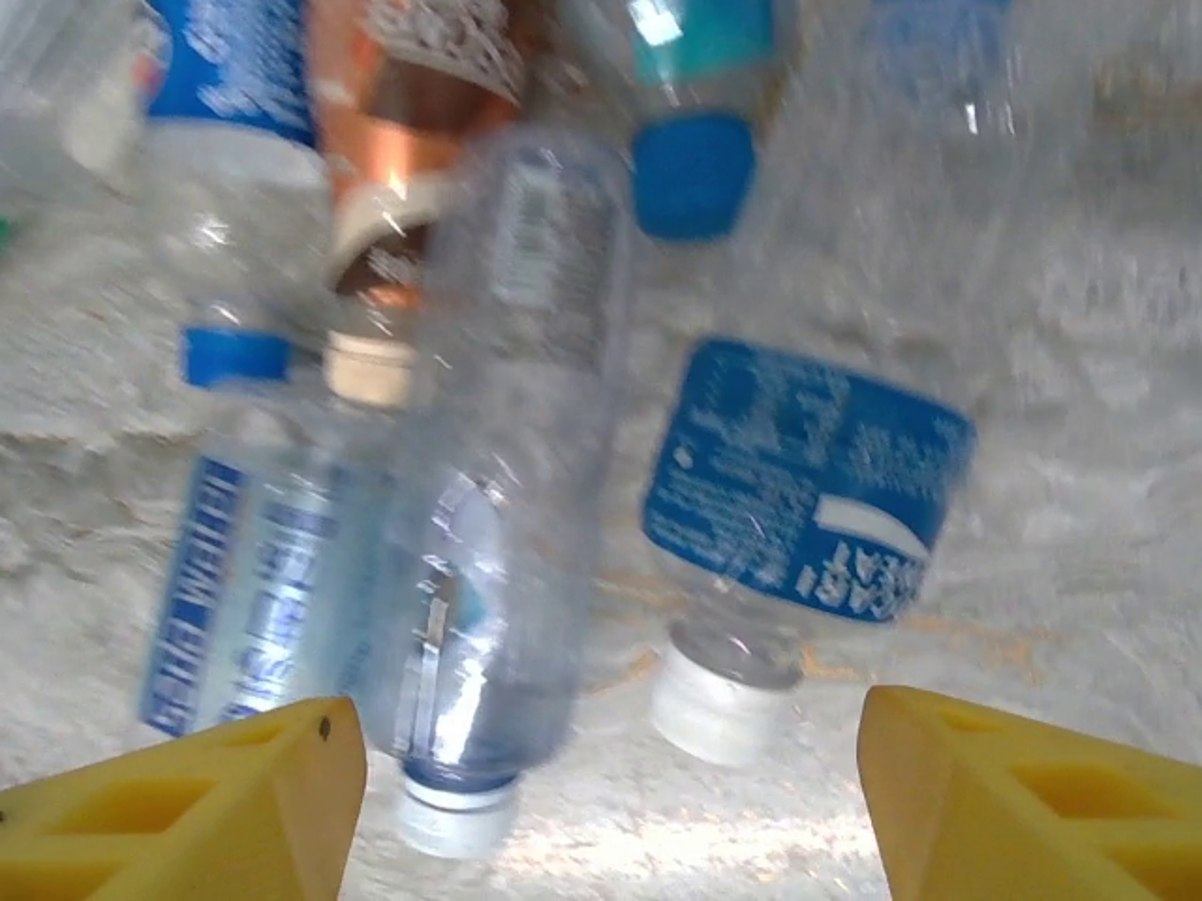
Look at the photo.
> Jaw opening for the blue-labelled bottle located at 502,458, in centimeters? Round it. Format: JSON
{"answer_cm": 5}
